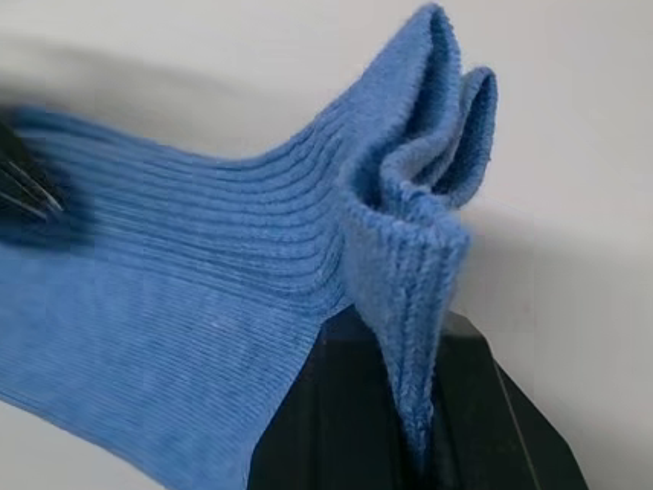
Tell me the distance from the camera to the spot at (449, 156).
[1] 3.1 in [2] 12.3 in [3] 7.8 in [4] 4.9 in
[1]
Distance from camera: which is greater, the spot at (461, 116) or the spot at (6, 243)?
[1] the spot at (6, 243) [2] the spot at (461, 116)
[1]
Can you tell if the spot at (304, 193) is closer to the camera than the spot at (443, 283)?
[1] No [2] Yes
[1]
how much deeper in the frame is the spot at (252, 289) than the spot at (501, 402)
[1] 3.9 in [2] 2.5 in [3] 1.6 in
[2]
